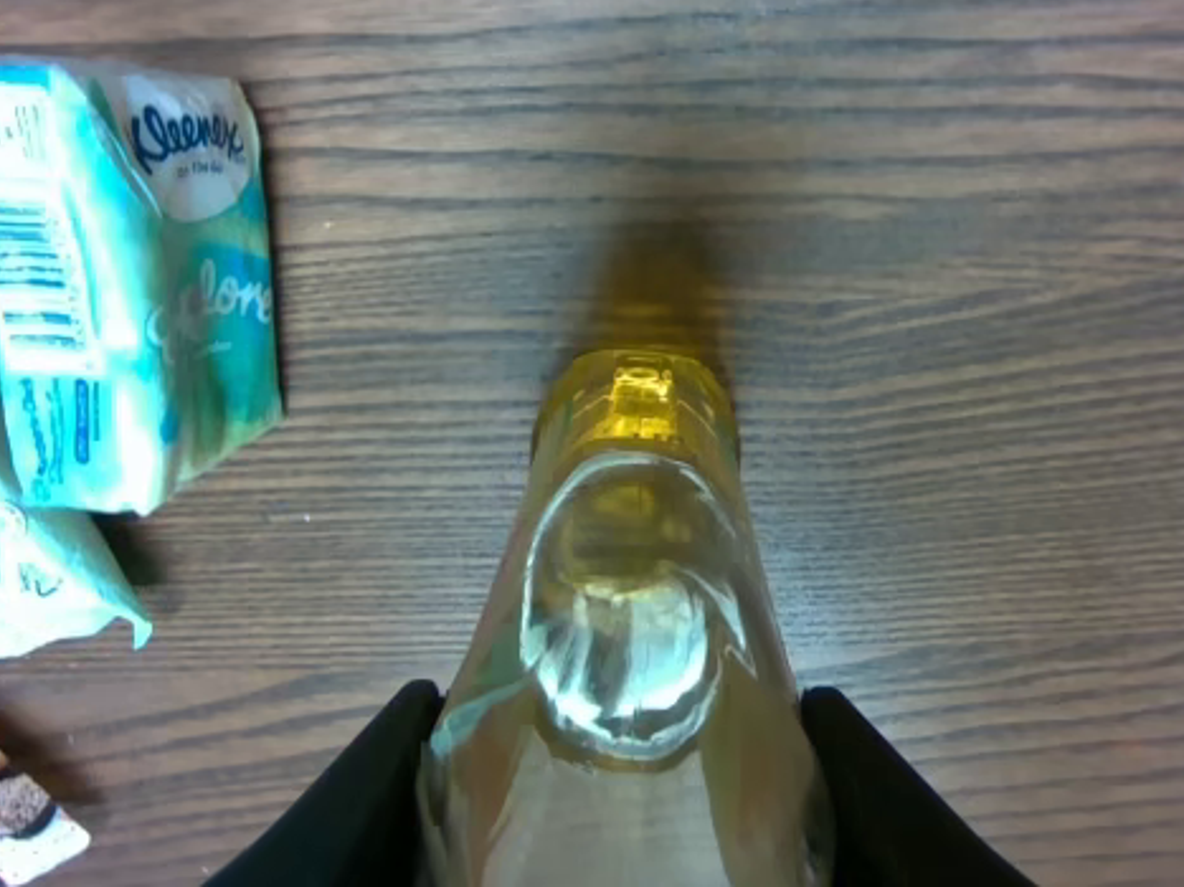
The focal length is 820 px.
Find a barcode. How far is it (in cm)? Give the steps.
Position in the image: (26, 249)
Edges: (10, 184), (55, 374)
Span in the image = sqrt((55 - 10)^2 + (374 - 184)^2) = 195 px
Real span: about 3.1 cm
Depth = focal length * real span / span in the image = 820 * 3.1 / 195 = 13.0 cm
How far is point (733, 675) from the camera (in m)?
0.09
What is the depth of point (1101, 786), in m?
0.22
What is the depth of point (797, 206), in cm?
16.9
